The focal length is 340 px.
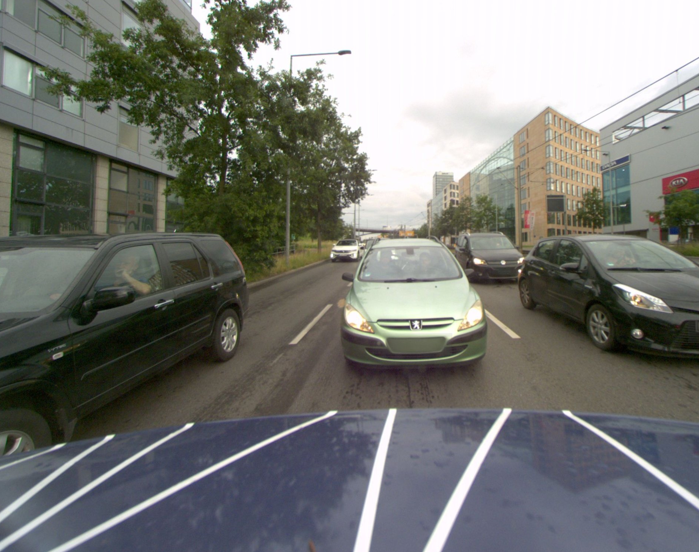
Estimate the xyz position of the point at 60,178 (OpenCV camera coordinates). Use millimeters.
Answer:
(-15198, -5356, 19990)

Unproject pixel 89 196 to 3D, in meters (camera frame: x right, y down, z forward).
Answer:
(-14.90, -4.82, 21.70)

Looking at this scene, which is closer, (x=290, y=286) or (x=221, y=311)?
(x=221, y=311)

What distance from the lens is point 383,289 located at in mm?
5422

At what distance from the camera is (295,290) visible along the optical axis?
1158 cm

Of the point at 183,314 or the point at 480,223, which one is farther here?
the point at 480,223

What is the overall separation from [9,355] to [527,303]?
271 inches

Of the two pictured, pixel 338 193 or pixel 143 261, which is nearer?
pixel 143 261

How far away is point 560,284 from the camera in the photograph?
4.99 m

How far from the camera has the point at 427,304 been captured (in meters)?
3.90

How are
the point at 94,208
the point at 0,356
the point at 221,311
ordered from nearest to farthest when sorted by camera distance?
1. the point at 0,356
2. the point at 221,311
3. the point at 94,208

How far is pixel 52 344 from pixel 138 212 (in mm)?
26234

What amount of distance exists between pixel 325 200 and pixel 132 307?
911 inches

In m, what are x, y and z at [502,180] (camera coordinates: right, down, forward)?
(13.32, -8.24, 26.99)

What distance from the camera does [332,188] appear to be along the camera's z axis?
27.1 meters

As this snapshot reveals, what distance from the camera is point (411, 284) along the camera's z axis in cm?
547

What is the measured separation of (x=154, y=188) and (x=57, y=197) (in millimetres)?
7024

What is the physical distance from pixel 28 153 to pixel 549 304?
23.9 meters

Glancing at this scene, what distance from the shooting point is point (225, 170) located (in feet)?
42.4

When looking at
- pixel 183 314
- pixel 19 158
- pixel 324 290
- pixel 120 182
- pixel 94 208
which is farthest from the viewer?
pixel 120 182

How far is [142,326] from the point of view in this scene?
3.27m

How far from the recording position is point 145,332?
327 cm

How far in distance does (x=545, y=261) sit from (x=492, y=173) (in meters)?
24.4
